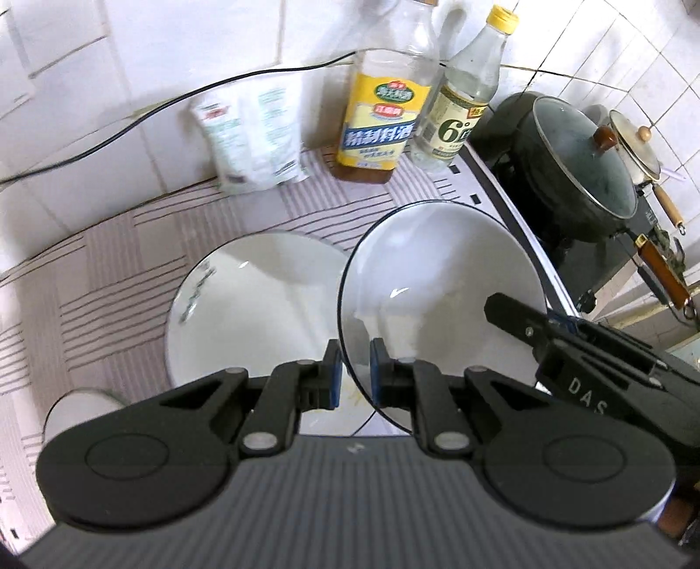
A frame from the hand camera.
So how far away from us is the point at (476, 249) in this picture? about 6.9 in
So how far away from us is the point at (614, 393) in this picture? about 3.3 in
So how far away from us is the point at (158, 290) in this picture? about 12.1 in
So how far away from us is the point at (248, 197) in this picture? about 14.6 in
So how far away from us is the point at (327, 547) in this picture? about 1.4 in
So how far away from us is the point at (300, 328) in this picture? about 12.8 in
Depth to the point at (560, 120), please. about 16.4 in
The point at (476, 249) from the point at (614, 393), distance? about 4.3 in
